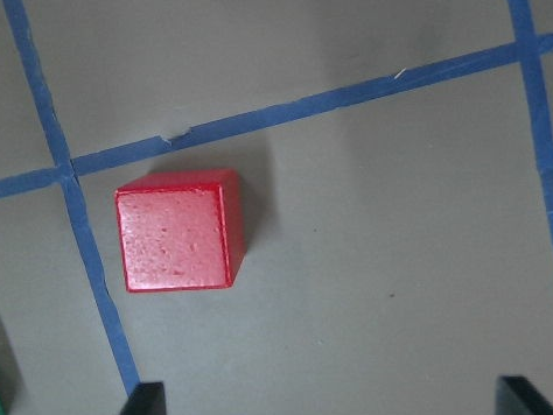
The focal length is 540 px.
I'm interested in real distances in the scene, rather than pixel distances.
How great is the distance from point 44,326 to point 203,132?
143mm

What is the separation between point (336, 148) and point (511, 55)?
98mm

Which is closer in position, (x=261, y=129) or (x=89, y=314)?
(x=261, y=129)

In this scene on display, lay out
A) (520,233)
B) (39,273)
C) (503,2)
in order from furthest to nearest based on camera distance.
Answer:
(39,273), (520,233), (503,2)

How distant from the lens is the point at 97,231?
11.61 inches

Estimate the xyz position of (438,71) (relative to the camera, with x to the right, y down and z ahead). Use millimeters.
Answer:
(81, -68, 267)

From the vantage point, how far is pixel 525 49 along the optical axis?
26.2cm

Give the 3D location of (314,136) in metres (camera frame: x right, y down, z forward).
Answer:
(0.020, -0.037, 0.278)

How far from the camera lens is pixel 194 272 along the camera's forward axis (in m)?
0.244

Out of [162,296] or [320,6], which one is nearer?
[320,6]

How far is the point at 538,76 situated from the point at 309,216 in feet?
0.443

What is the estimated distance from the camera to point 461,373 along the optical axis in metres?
0.298

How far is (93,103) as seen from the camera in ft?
0.922

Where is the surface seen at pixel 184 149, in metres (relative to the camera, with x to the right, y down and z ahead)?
(-0.048, -0.030, 0.283)

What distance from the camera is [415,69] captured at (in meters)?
0.267

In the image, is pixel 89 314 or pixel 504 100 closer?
pixel 504 100

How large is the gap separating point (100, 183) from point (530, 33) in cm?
23.3

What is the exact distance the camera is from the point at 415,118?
27.2cm

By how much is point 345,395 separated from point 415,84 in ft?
0.573

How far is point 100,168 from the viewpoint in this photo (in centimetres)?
28.8

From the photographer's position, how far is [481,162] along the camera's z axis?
0.901 ft

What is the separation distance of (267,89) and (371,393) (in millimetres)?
177

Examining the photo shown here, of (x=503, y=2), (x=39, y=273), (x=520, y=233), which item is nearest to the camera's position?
(x=503, y=2)
